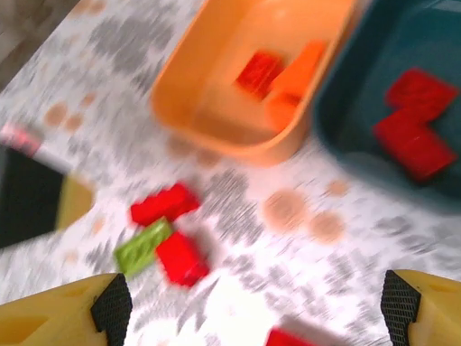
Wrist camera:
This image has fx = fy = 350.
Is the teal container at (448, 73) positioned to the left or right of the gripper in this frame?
right
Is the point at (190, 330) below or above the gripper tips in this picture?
below
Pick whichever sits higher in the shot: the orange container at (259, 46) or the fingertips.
the orange container at (259, 46)
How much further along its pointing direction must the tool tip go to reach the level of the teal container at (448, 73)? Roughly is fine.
11 in
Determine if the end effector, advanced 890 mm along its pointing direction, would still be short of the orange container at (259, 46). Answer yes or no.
no
